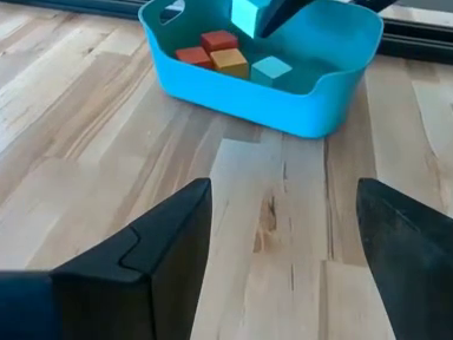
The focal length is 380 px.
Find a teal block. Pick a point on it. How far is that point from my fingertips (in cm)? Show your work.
Where the fingertips would meet: at (289, 197), depth: about 11.0 cm
Teal block: at (270, 70), depth: about 36.4 cm
Ahead = object depth - fingertip depth = 36.4 - 11.0 = 25.4 cm
Right of the fingertips: about 0.6 cm
Down from the fingertips: about -7.6 cm
Total distance = sqrt(ahead^2 + right^2 + down^2) = sqrt(25.4^2 + 0.6^2 + (-7.6)^2) = 26.5 cm
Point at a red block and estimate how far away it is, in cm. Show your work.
Pixel: (218, 40)
Opposite edges: (202, 43), (236, 37)
Span in pixels = sqrt((236 - 202)^2 + (43 - 37)^2) = 35 px
Physical span: about 3.6 cm
Distance from the camera = focal length * physical span / span in pixels = 380 * 3.6 / 35 = 39.1 cm
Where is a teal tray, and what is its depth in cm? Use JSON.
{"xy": [326, 43], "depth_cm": 41.2}
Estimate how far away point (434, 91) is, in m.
0.42
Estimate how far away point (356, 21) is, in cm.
38.1
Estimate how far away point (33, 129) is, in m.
0.33
